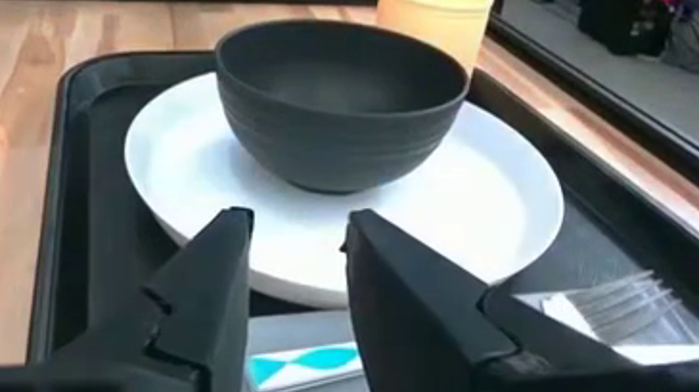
The depth of the surface at (58, 312) is 28.3 cm.
The camera sees the surface at (90, 87) at a depth of 45.6 cm.
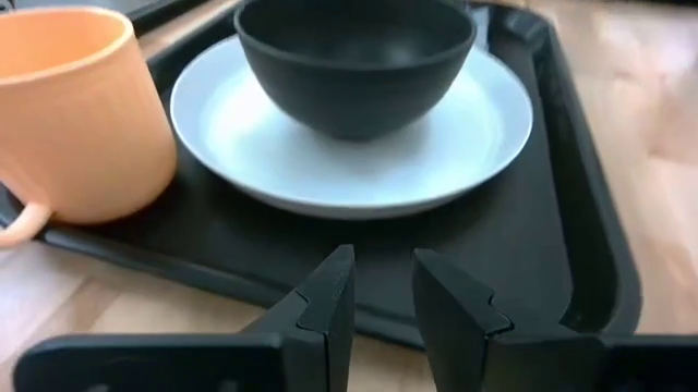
The depth of the surface at (272, 181) is 20.9 cm.
The camera sees the surface at (580, 71) at a depth of 30.4 cm.
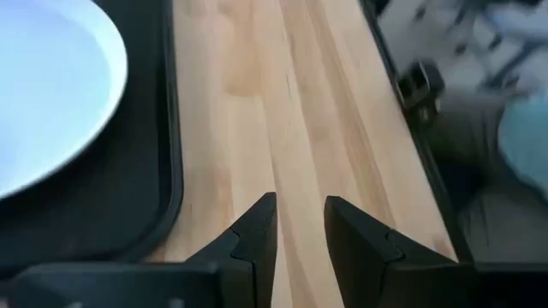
The depth of the surface at (157, 67) is 30.4 cm.
The camera sees the surface at (396, 77) at a depth of 38.4 cm.
